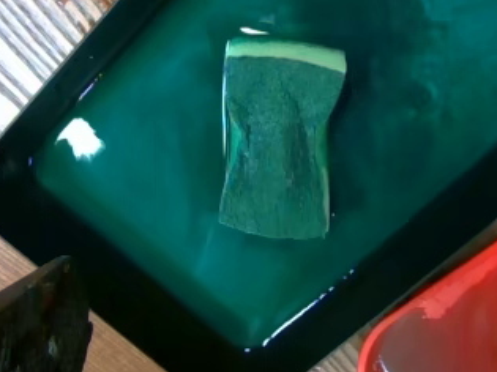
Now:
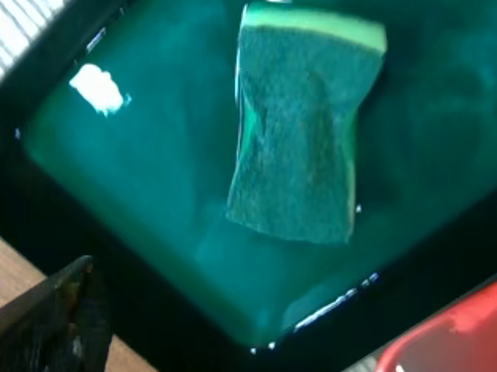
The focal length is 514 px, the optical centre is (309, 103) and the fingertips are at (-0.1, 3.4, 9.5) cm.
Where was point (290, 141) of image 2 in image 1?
[271, 151]
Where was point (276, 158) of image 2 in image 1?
[260, 167]
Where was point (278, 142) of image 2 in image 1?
[261, 154]
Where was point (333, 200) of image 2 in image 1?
[311, 201]
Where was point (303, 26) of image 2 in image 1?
[277, 54]
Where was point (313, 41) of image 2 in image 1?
[285, 66]
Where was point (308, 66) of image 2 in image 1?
[283, 87]
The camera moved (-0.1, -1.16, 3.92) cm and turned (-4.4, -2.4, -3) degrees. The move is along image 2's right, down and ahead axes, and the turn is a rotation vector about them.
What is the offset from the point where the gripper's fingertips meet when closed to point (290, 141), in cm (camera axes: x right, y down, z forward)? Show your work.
Match in image 1: (271, 151)
Lens distortion: small
With the camera's turn undone = (271, 151) rotated by (4.4, 2.4, 3) degrees = (291, 110)
Disparity in y = 110 - 141 = -31 px
Pixels from centre = 110 - 103 = 7 px
Depth = (focal length * move down - pixels from centre * move ahead) / disparity = (514 * (-1.16) - 7 * 3.92) / (-31) = (-596.24 - 27.44) / (-31) = -623.68 / (-31) = 20.1 cm
Right of the camera = (x - centre x) * depth / focal length = (290 - 309) * 20.1 / 514 = -0.7 cm
Down from the camera = (y - centre y) * depth / focal length = (141 - 103) * 20.1 / 514 = 1.5 cm
From the fingertips = (right, down, depth) - fingertips = (-0.7, 1.5, 20.1) - (-0.1, 3.4, 9.5) = (-0.6, -1.9, 10.6) cm
If I closed now, would that point be between the fingertips? no
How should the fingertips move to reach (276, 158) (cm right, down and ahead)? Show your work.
Match in image 1: (260, 167)
Lens distortion: small
With the camera's turn undone = (260, 167) rotated by (4.4, 2.4, 3) degrees = (280, 125)
Disparity in y = 125 - 158 = -33 px
Pixels from centre = 125 - 103 = 22 px
Depth = (focal length * move down - pixels from centre * move ahead) / disparity = (514 * (-1.16) - 22 * 3.92) / (-33) = (-596.24 - 86.24) / (-33) = -682.48 / (-33) = 20.7 cm
Right of the camera = (x - centre x) * depth / focal length = (276 - 309) * 20.7 / 514 = -1.3 cm
Down from the camera = (y - centre y) * depth / focal length = (158 - 103) * 20.7 / 514 = 2.2 cm
From the fingertips = (right, down, depth) - fingertips = (-1.3, 2.2, 20.7) - (-0.1, 3.4, 9.5) = (-1.2, -1.2, 11.2) cm
If I closed now, would that point be between the fingertips? no
